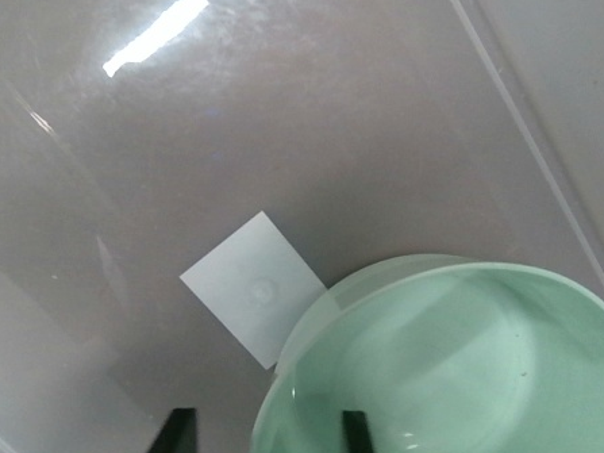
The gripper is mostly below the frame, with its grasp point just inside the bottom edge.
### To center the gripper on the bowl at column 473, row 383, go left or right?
right

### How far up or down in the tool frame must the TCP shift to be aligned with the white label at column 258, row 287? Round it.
up 0.05 m

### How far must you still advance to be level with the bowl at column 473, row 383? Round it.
0.03 m

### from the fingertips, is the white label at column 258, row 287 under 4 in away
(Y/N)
Y

